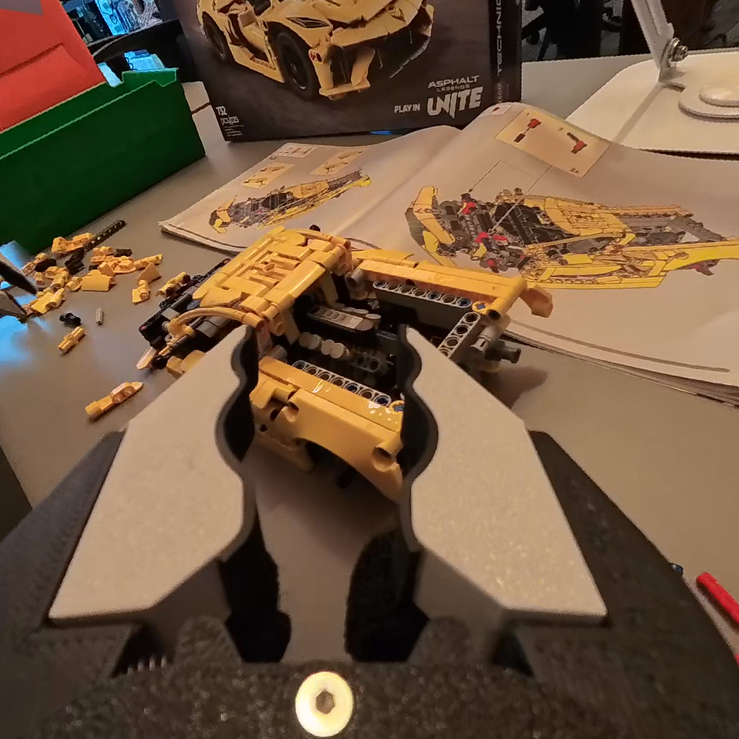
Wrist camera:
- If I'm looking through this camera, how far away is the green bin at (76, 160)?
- The green bin at (76, 160) sits about 53.0 centimetres away.
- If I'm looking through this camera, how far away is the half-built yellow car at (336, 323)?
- The half-built yellow car at (336, 323) sits about 22.5 centimetres away.
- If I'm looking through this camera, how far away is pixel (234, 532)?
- Pixel (234, 532) sits about 7.0 centimetres away.
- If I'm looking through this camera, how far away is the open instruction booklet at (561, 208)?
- The open instruction booklet at (561, 208) sits about 31.0 centimetres away.
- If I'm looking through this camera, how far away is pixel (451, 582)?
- Pixel (451, 582) sits about 6.7 centimetres away.
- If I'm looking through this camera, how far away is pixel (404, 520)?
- Pixel (404, 520) sits about 7.5 centimetres away.
